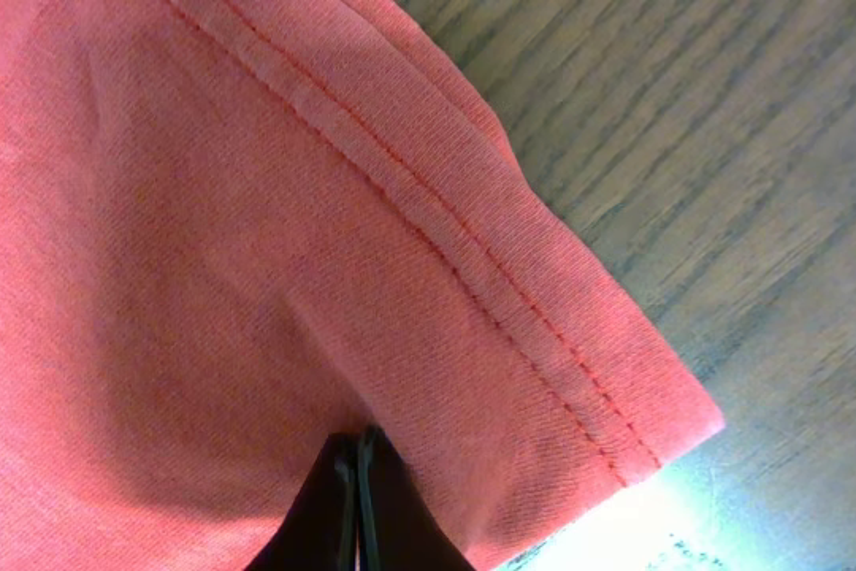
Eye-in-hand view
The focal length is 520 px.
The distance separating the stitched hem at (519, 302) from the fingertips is 1.7 inches.
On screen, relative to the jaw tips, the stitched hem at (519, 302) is higher.
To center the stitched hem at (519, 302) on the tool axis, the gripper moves 1.1 inches right and 1.3 inches up.
